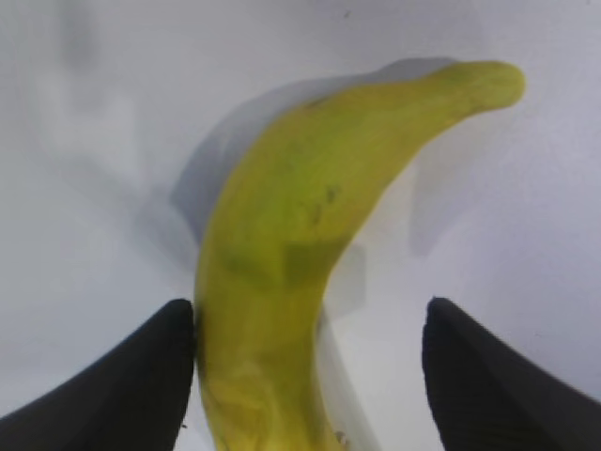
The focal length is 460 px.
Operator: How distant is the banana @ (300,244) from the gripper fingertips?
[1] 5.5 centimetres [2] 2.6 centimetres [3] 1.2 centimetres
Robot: 2
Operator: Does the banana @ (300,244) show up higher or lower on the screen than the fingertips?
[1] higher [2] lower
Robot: 1
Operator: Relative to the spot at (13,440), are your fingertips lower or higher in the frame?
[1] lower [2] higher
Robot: 2
